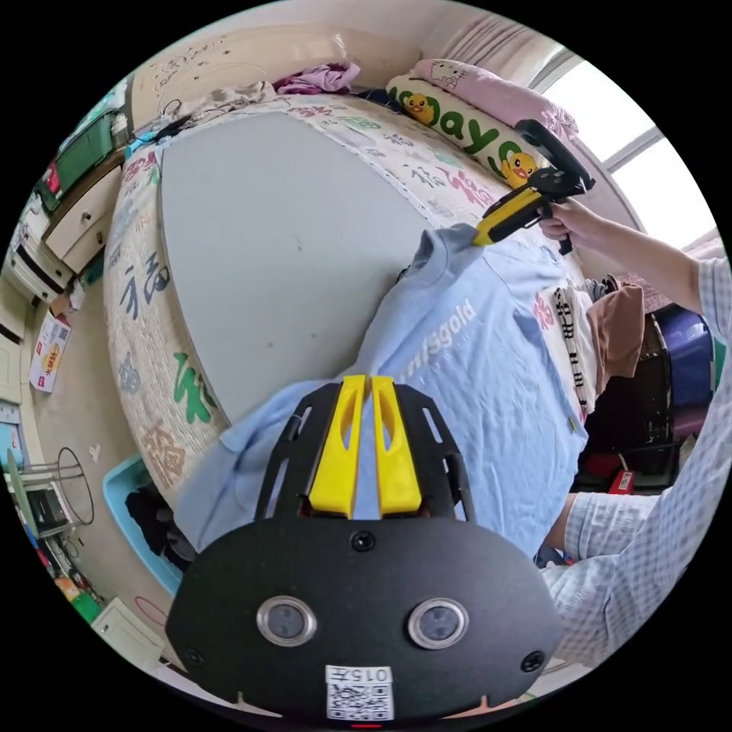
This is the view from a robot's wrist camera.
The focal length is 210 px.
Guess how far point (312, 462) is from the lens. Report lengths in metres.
Approximately 0.072 m.
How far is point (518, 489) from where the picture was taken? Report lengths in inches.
Approximately 12.7 in.
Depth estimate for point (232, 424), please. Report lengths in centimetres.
I'd say 22.5 cm.
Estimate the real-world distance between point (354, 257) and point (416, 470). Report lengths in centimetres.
I'd say 33.5 cm.
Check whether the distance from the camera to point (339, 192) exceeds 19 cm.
yes
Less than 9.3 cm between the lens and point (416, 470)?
yes
